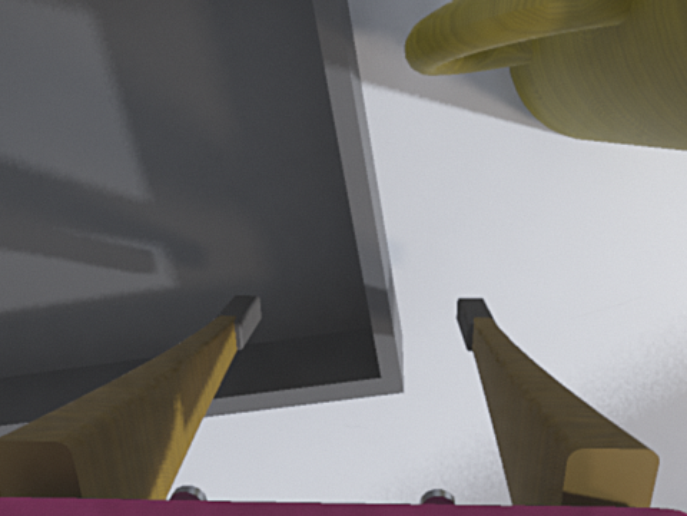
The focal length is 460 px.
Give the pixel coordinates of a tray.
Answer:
(143,205)

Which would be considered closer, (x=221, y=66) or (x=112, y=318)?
(x=221, y=66)

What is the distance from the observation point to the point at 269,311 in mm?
189

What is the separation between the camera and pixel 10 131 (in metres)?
0.180

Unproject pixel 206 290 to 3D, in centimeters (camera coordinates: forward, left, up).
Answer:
(19.0, 5.4, -1.3)

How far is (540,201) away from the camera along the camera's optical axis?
16.8cm

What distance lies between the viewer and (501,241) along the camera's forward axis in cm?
17.4

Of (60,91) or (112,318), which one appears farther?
(112,318)

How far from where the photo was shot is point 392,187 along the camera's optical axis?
17.3 cm

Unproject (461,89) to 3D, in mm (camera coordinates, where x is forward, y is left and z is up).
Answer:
(160, -42, 59)

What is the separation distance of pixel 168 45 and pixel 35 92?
0.053m

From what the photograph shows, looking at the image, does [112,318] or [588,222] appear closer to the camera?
[588,222]

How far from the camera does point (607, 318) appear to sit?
0.583 feet

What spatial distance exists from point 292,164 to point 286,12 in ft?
0.164

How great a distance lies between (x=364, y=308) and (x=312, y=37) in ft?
0.328

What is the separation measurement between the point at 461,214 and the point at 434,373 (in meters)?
0.068

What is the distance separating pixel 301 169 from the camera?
17.2cm

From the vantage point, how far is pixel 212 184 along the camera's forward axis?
0.177 m
